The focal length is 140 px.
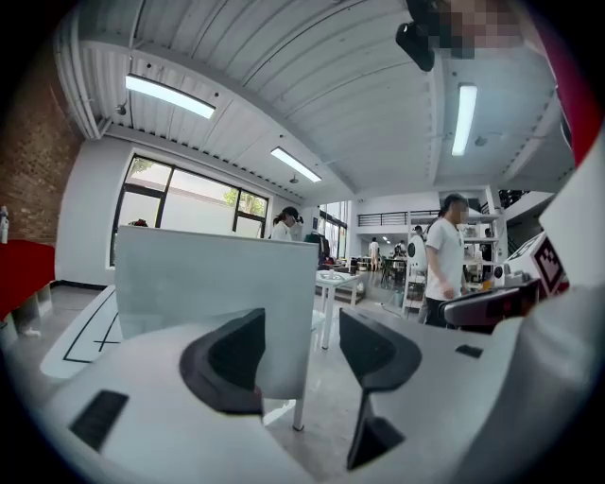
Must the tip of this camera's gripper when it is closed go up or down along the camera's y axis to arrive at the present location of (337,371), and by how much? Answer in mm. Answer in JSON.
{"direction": "down", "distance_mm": 1081}

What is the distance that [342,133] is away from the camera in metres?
1.887

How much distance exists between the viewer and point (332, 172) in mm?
2714

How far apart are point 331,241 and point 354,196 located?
172.8cm

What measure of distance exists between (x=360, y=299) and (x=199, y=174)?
15.132 ft

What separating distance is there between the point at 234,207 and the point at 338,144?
2.744 metres

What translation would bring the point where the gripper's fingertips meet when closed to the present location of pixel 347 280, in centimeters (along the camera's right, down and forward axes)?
(50.2, 40.8, 148.5)

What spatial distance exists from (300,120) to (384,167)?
200.2cm

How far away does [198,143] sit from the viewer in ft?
6.694

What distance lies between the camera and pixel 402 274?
3.978m

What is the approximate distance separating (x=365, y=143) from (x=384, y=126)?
45.9cm

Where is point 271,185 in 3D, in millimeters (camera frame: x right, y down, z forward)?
(-890, -1543, 3790)

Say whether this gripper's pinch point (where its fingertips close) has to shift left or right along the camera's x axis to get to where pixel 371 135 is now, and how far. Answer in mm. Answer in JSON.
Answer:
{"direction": "right", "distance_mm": 1073}

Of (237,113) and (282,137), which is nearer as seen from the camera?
(237,113)

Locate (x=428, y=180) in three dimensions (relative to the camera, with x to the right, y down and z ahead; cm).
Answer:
(285.7, -139.3, 250.0)

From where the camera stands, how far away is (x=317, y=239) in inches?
182.56

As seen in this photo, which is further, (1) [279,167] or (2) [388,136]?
(1) [279,167]

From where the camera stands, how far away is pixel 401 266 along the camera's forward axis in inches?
158.03

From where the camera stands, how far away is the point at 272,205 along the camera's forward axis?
3980 mm

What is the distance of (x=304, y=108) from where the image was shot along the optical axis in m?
1.480

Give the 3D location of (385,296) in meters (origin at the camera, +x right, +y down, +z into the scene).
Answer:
(1.898, 1.296, 2.942)

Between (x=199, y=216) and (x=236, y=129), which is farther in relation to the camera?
(x=199, y=216)

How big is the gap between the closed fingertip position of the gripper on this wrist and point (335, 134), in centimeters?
255.8

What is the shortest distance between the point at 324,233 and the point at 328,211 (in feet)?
2.550

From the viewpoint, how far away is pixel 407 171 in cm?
256.5

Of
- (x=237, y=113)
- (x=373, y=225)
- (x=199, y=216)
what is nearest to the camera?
(x=237, y=113)

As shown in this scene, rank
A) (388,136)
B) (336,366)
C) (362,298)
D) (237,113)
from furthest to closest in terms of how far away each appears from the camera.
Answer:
(362,298), (388,136), (237,113), (336,366)
